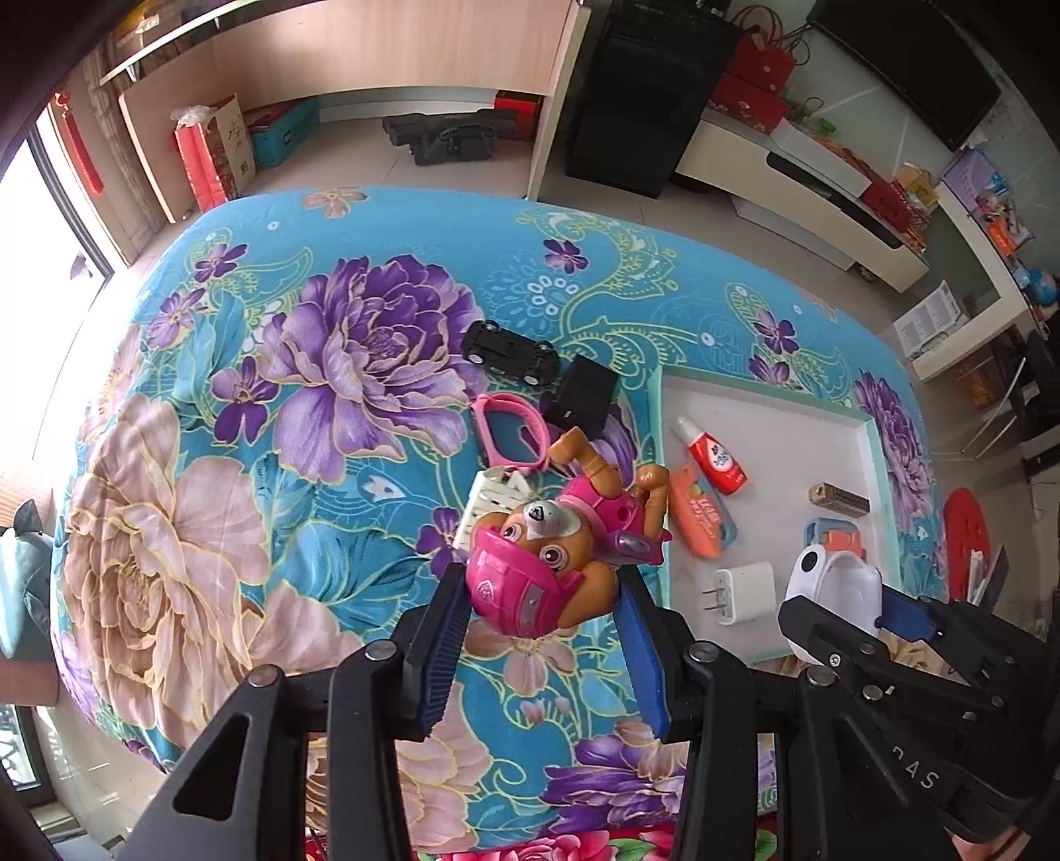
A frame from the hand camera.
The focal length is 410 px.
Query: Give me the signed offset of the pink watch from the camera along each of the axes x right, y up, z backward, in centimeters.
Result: (-2.8, 4.6, -28.7)
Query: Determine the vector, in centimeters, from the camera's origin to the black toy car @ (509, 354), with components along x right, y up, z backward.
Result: (-2.0, 8.2, -28.8)
